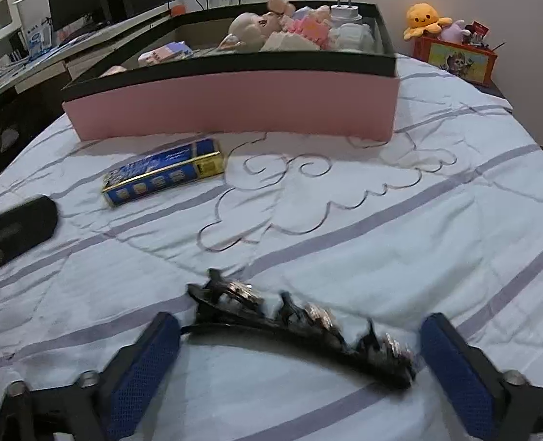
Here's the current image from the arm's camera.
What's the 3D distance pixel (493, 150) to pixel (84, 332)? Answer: 10.2 inches.
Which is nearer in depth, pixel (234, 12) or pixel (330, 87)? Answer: Pixel (330, 87).
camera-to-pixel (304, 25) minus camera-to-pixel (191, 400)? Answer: 2.6 inches.
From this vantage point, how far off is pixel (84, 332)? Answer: 4.4 inches.
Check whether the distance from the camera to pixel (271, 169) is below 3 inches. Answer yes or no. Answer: No.
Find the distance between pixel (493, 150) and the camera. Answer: 6.2 inches.
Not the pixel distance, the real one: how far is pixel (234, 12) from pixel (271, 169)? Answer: 11.4 inches.
